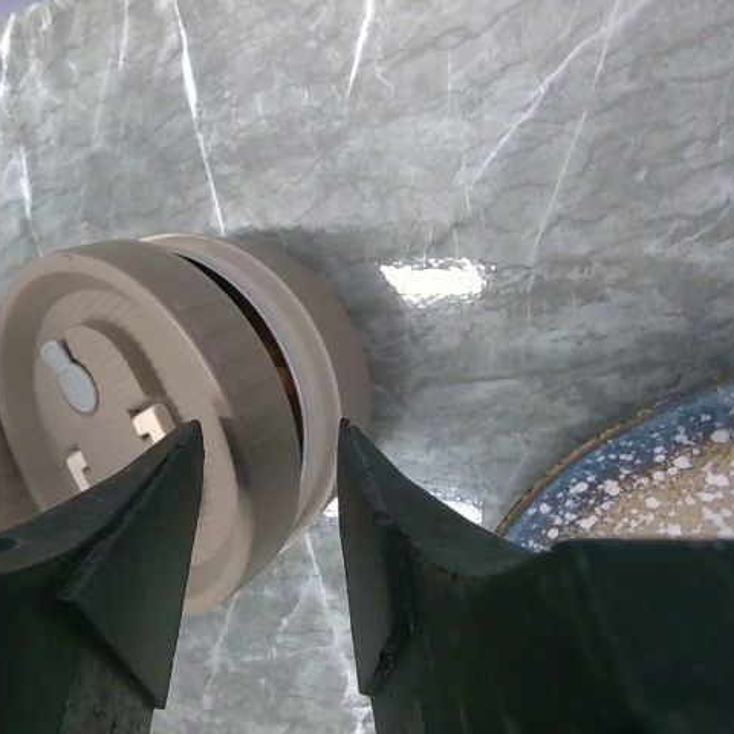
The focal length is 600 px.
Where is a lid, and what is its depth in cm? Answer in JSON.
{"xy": [121, 344], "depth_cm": 16.5}
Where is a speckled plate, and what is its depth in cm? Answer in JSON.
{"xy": [679, 473], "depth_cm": 16.7}
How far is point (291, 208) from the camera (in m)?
0.220
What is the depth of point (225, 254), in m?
0.185
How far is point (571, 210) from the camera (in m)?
0.179
